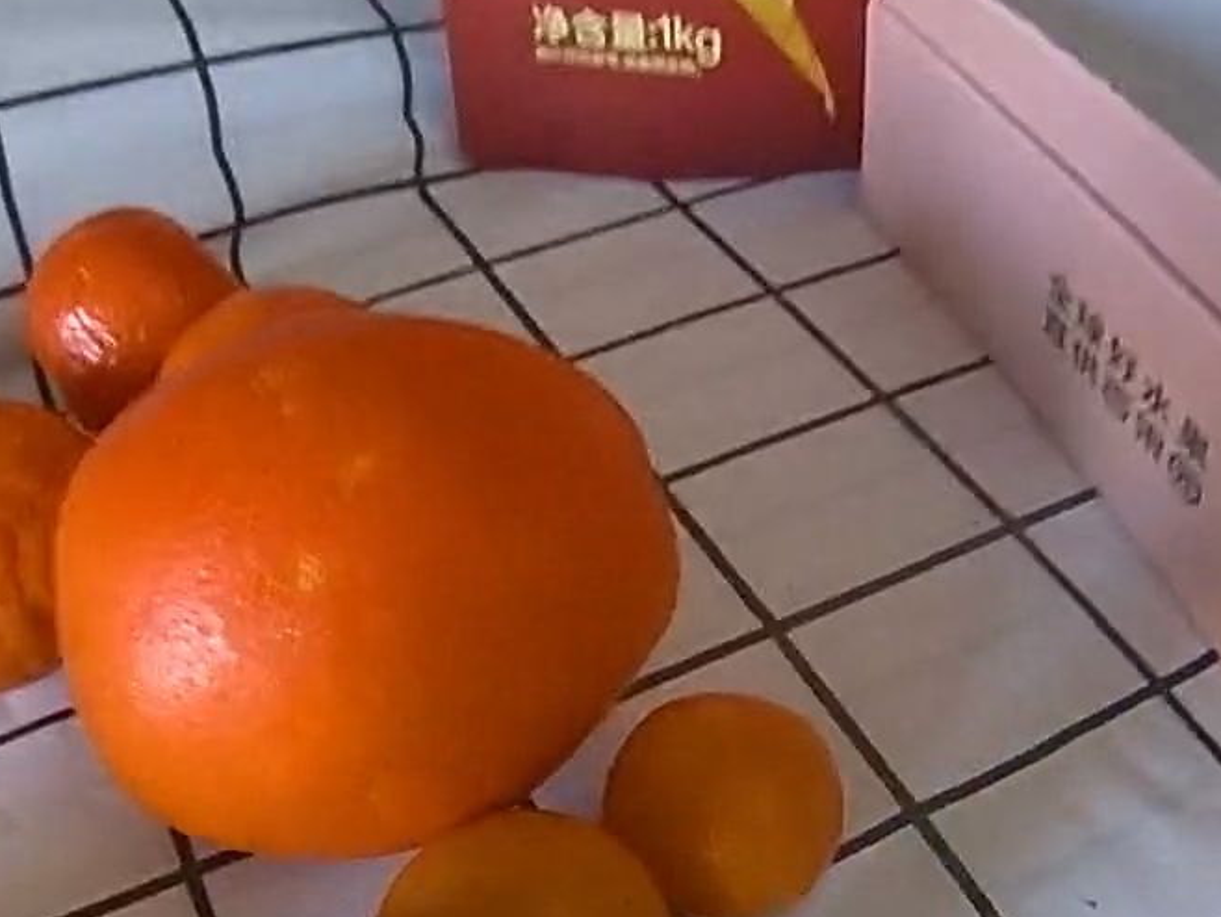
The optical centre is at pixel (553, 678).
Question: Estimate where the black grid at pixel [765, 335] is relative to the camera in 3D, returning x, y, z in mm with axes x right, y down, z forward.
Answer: (42, -58, 262)

